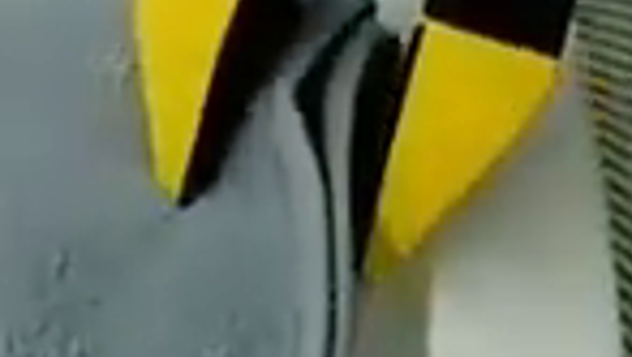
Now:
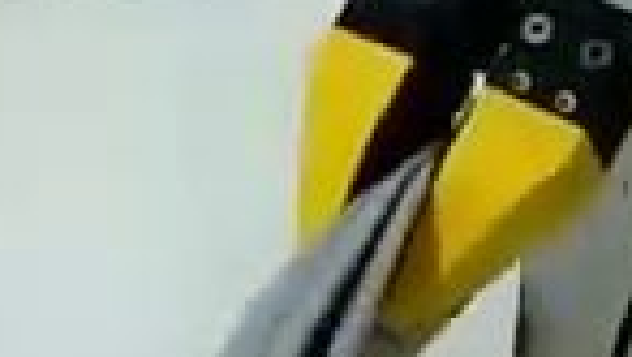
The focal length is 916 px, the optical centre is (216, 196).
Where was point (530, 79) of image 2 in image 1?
moved
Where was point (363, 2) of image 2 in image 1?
moved
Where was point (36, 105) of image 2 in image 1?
out of view
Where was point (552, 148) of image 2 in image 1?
moved
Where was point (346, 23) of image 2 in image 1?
moved
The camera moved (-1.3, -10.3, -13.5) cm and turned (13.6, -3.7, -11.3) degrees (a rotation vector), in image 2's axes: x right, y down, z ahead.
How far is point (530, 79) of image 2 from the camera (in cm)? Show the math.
Same point in image 1: it moved, so can't triangulate
Depth ≈ 15.3 cm
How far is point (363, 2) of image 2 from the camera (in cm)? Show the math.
Same point in image 1: it moved, so can't triangulate
Depth ≈ 17.7 cm
